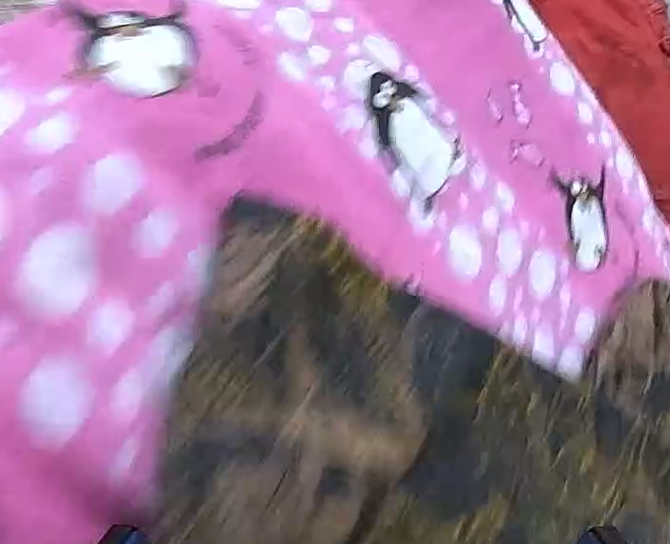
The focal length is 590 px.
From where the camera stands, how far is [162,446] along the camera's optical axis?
0.348 ft

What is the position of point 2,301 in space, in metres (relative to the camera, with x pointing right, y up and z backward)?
(-0.061, -0.003, -0.095)

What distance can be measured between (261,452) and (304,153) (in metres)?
0.09

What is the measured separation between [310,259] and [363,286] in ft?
0.07

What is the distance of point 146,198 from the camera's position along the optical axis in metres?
0.13

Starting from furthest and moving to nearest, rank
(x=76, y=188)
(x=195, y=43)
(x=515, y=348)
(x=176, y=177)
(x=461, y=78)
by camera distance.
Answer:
1. (x=461, y=78)
2. (x=515, y=348)
3. (x=195, y=43)
4. (x=176, y=177)
5. (x=76, y=188)

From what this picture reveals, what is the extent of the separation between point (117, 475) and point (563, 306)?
0.21 m

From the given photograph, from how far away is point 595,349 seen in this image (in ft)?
0.82

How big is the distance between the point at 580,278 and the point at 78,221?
0.23 m

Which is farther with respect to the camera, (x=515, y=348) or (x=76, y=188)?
(x=515, y=348)

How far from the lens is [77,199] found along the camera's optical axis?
115 millimetres

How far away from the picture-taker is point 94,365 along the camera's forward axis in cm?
10.4

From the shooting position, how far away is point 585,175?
0.28 metres

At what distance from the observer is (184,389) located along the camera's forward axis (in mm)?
113

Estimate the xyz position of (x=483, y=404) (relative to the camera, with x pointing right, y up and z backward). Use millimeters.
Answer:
(47, -42, -180)

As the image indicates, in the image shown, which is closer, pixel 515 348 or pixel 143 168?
pixel 143 168

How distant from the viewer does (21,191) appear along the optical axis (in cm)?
10.6

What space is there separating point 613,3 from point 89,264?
857 millimetres

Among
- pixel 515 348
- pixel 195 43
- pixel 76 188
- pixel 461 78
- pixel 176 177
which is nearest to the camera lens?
pixel 76 188

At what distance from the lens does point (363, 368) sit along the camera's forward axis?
0.15 metres

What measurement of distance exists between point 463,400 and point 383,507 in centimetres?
4.9

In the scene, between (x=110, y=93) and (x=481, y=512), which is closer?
(x=110, y=93)

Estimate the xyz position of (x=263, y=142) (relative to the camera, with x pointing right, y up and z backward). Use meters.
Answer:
(-0.020, 0.037, -0.164)
